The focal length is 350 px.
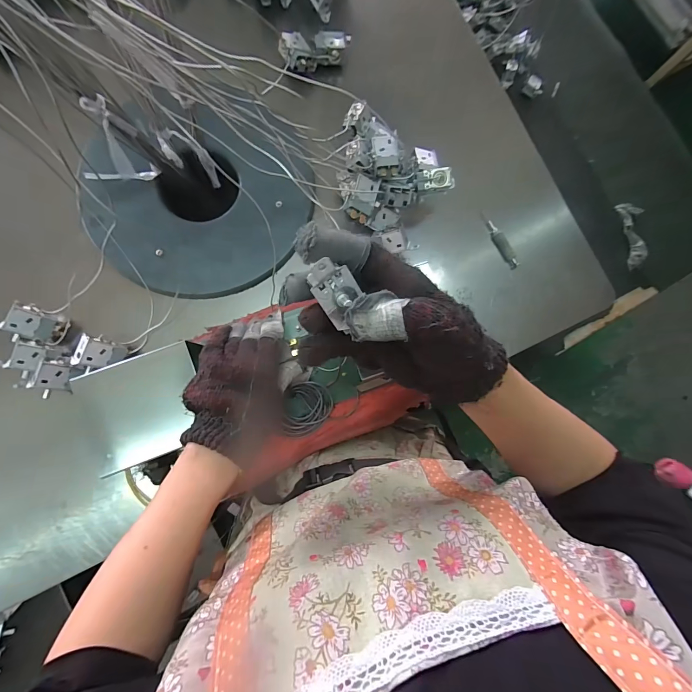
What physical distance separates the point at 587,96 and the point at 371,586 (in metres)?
1.121

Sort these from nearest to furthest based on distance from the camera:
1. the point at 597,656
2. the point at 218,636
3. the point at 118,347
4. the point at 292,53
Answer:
1. the point at 597,656
2. the point at 218,636
3. the point at 118,347
4. the point at 292,53

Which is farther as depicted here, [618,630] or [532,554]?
[532,554]

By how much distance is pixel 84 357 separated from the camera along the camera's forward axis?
0.411 m

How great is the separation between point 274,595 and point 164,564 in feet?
0.435

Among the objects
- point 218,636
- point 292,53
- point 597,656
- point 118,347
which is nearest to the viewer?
point 597,656

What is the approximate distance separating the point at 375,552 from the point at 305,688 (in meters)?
0.075

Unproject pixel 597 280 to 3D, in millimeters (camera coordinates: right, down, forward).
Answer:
(383, -100, 531)

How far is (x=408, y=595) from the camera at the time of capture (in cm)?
20.0

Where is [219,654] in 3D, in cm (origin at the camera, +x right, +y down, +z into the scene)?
(-7.2, 17.7, 20.0)

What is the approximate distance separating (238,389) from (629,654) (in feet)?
1.018

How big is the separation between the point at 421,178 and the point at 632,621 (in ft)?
1.453

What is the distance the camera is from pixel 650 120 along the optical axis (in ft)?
2.580

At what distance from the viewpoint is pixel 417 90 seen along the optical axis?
0.522 metres

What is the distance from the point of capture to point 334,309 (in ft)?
0.802

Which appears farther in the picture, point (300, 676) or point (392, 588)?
point (392, 588)

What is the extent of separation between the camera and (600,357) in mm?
1451

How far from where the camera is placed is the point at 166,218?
489mm

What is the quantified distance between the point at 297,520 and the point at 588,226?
0.984 m

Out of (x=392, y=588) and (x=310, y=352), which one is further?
(x=310, y=352)

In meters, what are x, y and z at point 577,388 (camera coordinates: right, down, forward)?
(0.900, 0.167, 1.359)

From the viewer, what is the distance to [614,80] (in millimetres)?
796

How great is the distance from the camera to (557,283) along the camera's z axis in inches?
20.40
